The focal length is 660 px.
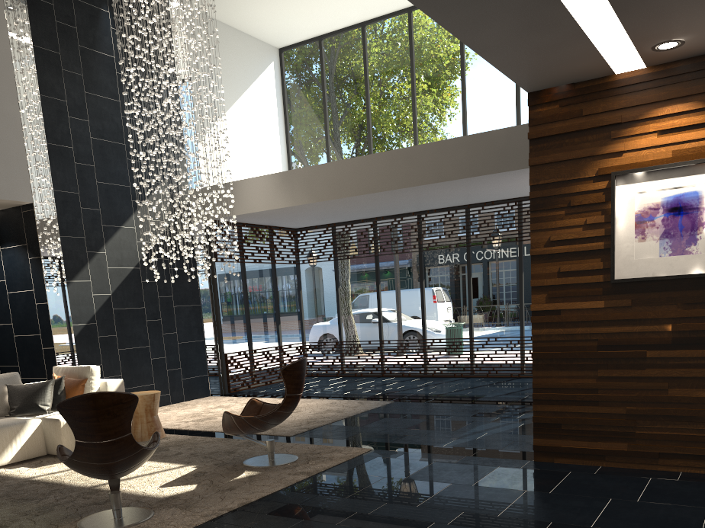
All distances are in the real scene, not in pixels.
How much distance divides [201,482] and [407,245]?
7.17 meters

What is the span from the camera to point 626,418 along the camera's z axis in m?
4.76

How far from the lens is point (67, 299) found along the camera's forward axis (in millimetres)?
8685

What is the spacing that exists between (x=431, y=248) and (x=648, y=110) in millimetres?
6714

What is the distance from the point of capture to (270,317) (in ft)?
39.7

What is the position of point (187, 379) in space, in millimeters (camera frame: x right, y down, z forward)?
(-2584, 1772, 10210)

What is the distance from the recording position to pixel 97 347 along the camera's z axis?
8.94 meters

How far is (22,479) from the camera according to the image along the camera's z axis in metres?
5.57

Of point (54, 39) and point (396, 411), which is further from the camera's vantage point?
point (54, 39)

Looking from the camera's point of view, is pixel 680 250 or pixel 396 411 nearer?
pixel 680 250

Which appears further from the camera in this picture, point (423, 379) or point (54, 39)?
point (423, 379)

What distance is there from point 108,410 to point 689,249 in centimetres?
396

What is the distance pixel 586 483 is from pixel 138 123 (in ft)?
23.3

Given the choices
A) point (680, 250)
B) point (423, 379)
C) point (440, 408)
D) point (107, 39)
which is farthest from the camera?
point (423, 379)

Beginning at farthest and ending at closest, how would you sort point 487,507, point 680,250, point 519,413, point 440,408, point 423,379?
point 423,379
point 440,408
point 519,413
point 680,250
point 487,507

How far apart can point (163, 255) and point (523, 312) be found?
5.49 meters

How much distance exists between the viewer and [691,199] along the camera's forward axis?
4.61 metres

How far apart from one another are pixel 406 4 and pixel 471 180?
4148mm

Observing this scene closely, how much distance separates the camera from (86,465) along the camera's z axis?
13.2ft

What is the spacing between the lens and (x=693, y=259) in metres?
4.58

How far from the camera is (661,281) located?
4704 millimetres

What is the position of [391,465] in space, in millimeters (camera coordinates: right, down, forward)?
(327, 1652, 5281)

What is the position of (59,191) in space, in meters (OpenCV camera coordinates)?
(-3.69, -0.87, 8.85)
